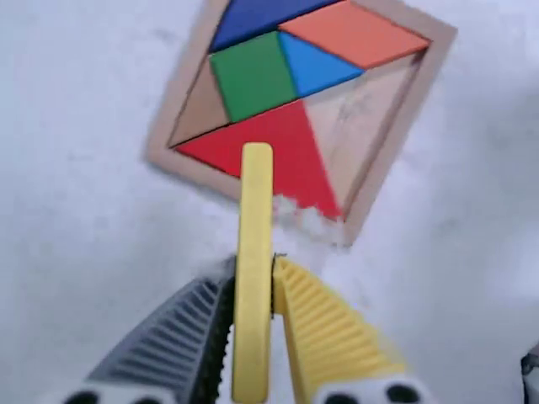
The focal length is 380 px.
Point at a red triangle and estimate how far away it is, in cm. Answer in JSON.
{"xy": [300, 178], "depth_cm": 20.5}
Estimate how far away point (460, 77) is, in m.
0.202
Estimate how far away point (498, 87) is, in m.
0.202
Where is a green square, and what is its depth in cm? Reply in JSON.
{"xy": [251, 71], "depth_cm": 19.8}
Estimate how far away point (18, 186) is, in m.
0.217
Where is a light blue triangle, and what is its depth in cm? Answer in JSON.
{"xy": [317, 71], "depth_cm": 19.7}
